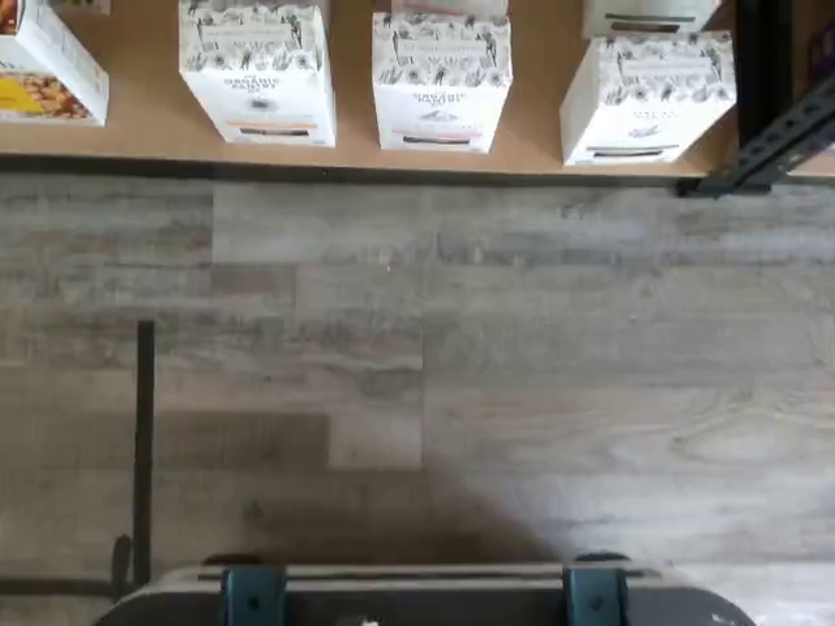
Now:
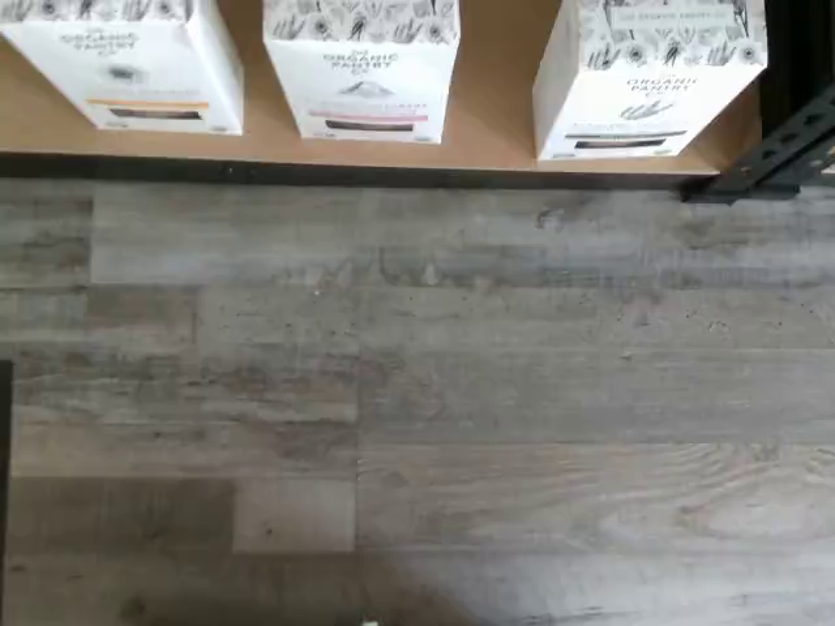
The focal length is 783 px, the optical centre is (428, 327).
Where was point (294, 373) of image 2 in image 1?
[371, 332]
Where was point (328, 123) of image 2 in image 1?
[404, 138]
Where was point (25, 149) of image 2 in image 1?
[169, 157]
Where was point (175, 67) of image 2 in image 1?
[301, 100]
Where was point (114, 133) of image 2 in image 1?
[238, 145]
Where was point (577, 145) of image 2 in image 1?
[595, 154]
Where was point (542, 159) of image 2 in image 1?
[567, 165]
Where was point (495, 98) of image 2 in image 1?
[531, 117]
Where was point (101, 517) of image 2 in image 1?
[225, 442]
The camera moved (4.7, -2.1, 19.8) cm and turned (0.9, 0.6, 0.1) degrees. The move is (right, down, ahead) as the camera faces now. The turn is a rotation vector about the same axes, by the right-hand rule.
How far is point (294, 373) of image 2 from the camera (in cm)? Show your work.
Same point in image 1: (371, 332)
Lens distortion: small
Corrected for the turn = (371, 332) rotated by (-0.9, -0.6, -0.1) degrees = (363, 344)
Shift in x = 363 − 294 = 69 px
Pixels from centre = 363 − 428 = -65 px
Depth = (focal length × move right − pixels from centre × move ahead) / shift = (783 × 4.7 − (-65) × 19.8) / 69 = (3680.1 − (-1287)) / 69 = 4967.1 / 69 = 72.0 cm
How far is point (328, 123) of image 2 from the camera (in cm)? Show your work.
Same point in image 1: (404, 138)
Lens distortion: small
Corrected for the turn = (404, 138) rotated by (-0.9, -0.6, -0.1) degrees = (396, 151)
Shift in x = 396 − 328 = 68 px
Pixels from centre = 396 − 428 = -32 px
Depth = (focal length × move right − pixels from centre × move ahead) / shift = (783 × 4.7 − (-32) × 19.8) / 68 = (3680.1 − (-633.6)) / 68 = 4313.7 / 68 = 63.4 cm
